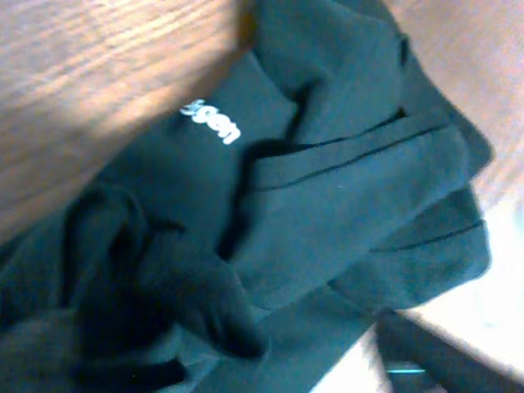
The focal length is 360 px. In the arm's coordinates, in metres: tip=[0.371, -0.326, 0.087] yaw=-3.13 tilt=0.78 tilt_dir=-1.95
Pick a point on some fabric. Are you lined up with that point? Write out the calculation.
Fabric: pixel (296, 227)
Going straight down, the gripper lands at: (172, 310)
Gap right in the image ≈ 0.064 m
Gap up in the image ≈ 0.038 m
Image right, in the arm's axes = (cos(yaw), sin(yaw)) = (cos(-3.13), sin(-3.13)) = (-1.000, -0.012)
Image up, in the arm's axes = (-sin(yaw), cos(yaw)) = (0.012, -1.000)
Move = gap right × image right + gap up × image up = 0.064 × (-1.000, -0.012) + 0.038 × (0.012, -1.000) = (-0.064, -0.039) m
Target = tip + move = (0.371, -0.326) + (-0.064, -0.039) = (0.307, -0.365) m
Distance to move = √((-0.064)² + (-0.039)²) = 0.075 m
Lined up (within 0.02 m)? 0.075 ≥ 0.02, so no
